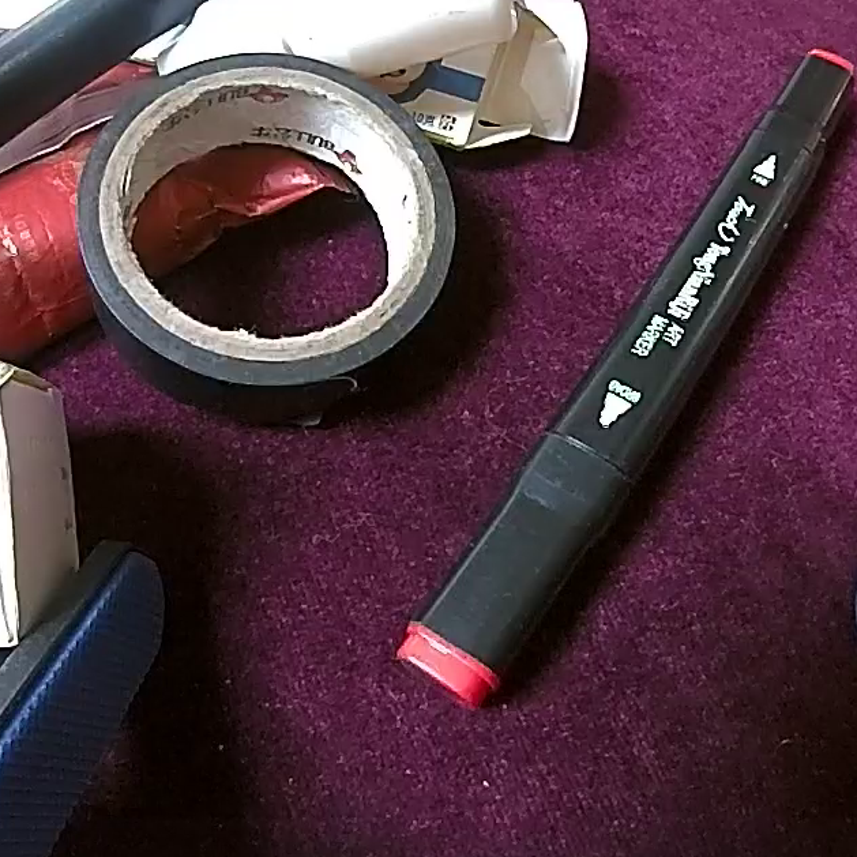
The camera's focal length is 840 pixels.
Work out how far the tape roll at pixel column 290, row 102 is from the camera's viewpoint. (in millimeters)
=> 133 mm or so.
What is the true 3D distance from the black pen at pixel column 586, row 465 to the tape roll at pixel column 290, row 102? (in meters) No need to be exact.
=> The distance is about 0.08 m.
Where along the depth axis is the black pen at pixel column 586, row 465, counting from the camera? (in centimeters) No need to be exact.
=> 11 cm.
